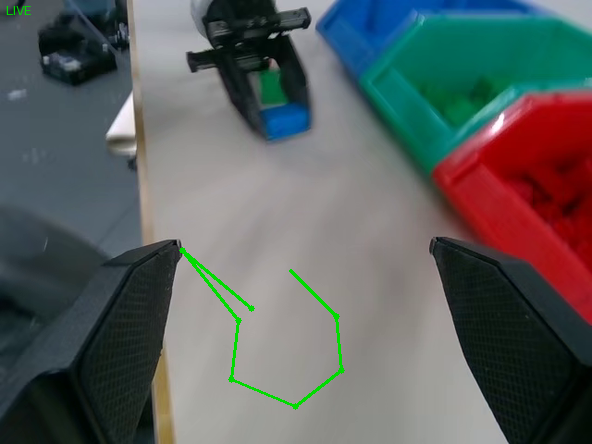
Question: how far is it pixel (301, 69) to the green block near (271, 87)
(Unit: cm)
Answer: 3.1 cm.

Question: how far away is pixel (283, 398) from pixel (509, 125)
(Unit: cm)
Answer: 18.5 cm.

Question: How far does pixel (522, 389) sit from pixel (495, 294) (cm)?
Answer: 1.8 cm.

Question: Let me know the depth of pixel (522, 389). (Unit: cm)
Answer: 6.6 cm.

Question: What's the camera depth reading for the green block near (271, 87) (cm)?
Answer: 30.7 cm.

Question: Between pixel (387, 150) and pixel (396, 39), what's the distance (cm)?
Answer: 8.6 cm.

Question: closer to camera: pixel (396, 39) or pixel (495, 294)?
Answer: Pixel (495, 294).

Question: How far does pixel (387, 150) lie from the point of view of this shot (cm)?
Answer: 28.3 cm.

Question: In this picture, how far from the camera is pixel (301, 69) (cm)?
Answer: 29.0 cm.

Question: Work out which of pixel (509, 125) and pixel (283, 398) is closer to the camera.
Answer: Pixel (283, 398).

